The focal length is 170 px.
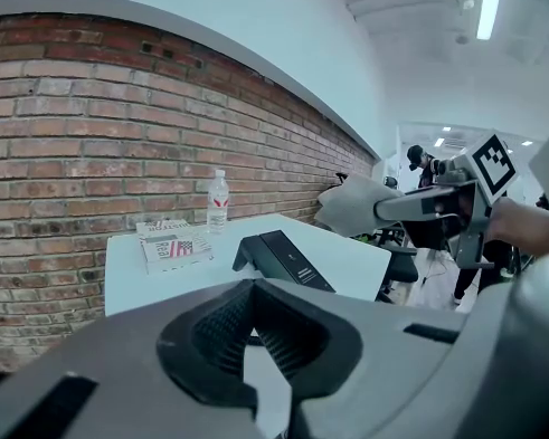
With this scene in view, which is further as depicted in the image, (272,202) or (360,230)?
(272,202)

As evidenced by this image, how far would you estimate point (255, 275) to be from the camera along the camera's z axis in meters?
0.399

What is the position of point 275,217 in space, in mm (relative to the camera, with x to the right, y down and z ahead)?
(7, -12, 911)

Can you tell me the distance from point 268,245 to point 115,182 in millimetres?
488

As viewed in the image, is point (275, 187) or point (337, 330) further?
point (275, 187)

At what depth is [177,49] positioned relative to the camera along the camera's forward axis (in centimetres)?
34.6

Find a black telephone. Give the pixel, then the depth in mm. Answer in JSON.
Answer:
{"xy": [280, 254], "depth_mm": 358}

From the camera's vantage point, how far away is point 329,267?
0.487 metres

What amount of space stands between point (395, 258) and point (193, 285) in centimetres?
127.2

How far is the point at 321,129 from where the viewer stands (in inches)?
44.74

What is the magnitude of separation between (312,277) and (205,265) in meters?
0.254

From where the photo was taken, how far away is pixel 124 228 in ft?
1.392

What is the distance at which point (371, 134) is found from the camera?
1.693 m

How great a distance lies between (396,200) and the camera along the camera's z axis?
201 millimetres

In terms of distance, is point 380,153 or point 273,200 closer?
point 273,200

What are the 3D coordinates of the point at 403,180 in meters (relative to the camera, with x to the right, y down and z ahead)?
(3.000, -0.815, 3.446)

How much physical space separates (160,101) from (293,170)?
2.584 ft

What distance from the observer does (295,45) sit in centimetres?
55.1
